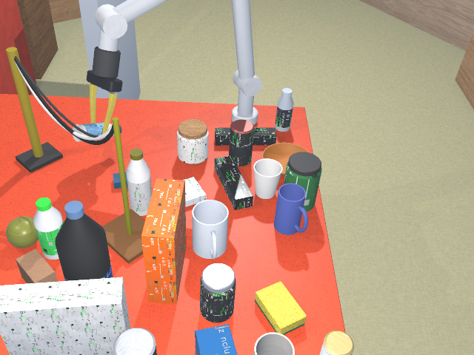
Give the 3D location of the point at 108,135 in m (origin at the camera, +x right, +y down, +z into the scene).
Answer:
(-0.265, -0.086, 1.051)

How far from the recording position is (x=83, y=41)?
3.359 m

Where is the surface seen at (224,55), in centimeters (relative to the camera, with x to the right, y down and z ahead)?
(-7.9, -79.1, 331.3)

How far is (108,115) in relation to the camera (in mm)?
1344

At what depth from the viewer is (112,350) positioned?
0.978 meters

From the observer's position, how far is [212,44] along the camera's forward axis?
3423 mm

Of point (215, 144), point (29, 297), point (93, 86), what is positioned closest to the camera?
point (29, 297)

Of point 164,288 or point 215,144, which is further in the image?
point 215,144

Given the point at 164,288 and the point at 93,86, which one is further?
the point at 93,86

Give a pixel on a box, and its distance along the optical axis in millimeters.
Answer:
(193, 192), 1330 millimeters

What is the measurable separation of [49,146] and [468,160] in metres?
2.059

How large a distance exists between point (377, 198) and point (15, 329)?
1.788m

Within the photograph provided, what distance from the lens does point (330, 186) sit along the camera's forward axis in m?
2.394

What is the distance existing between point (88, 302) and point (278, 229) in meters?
0.532

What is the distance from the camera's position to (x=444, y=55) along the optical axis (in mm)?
3483

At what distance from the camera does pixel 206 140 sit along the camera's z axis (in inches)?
55.76

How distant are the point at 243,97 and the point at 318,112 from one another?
1.386 m

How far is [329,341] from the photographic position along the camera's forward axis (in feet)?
2.931
